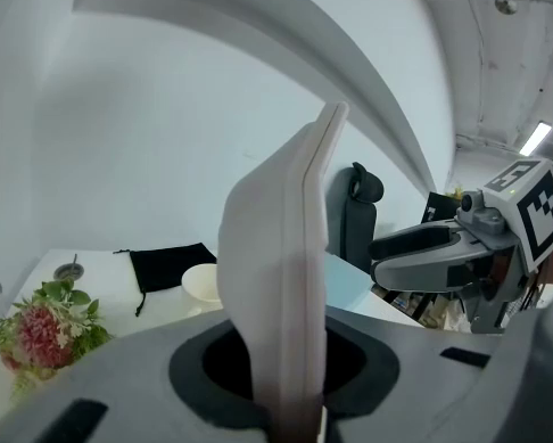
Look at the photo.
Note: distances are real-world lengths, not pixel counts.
Measured point to point, the spot at (412, 161) and the spot at (335, 241) are 119.8 cm apart.
Measured in 3D, the distance from the spot at (216, 78) to the spot at (397, 193) is 153.7 cm.
Seen from the camera, the spot at (377, 208) lies at a depth of 112.1 cm.
The camera is separated from the spot at (382, 130) by 85.9 cm.
